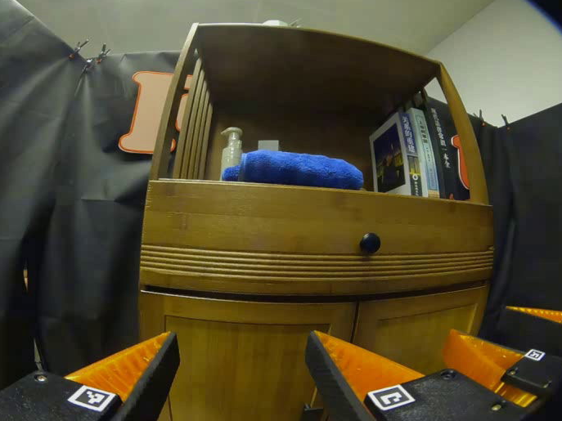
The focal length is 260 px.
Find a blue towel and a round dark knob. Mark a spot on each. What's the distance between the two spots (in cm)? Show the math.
Blue towel: pixel (279, 167), depth ≈ 33.7 cm
Round dark knob: pixel (370, 241), depth ≈ 27.7 cm
Gap in the image plane ≈ 14.5 cm
Depth gap = 33.7 − 27.7 = 6.0 cm
Distance = √(gap in the image plane² + depth gap²) = √(14.5² + 6.0²) = 15.7 cm
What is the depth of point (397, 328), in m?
0.280
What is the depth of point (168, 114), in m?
0.362
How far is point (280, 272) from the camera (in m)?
0.286
